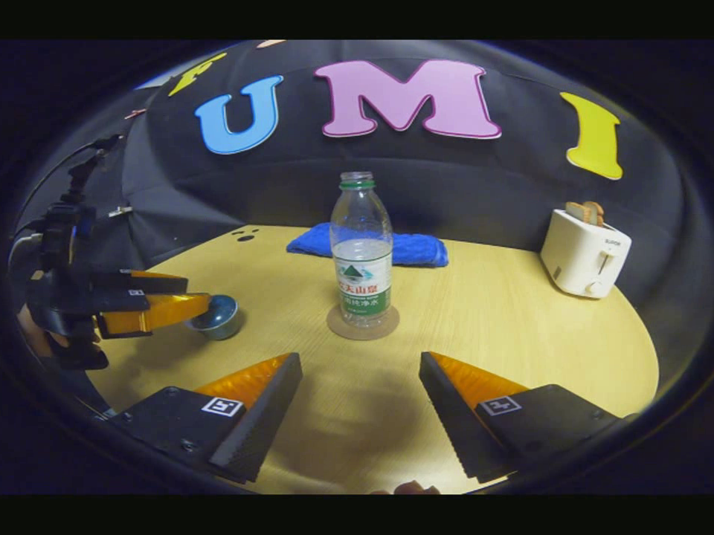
Q1. Distance of the spot at pixel (x=161, y=228) relative to the spot at pixel (x=309, y=373)? I need it in mm. Answer in JSON.
A1. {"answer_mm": 875}

Q2. What distance is the spot at pixel (x=184, y=206) from the camera at? I need it in mm. Answer in JSON.
A2. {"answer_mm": 697}

Q3. Of the spot at pixel (x=458, y=386) and the spot at pixel (x=516, y=173), is the latter farther from the camera? Answer in JSON.
A3. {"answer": true}

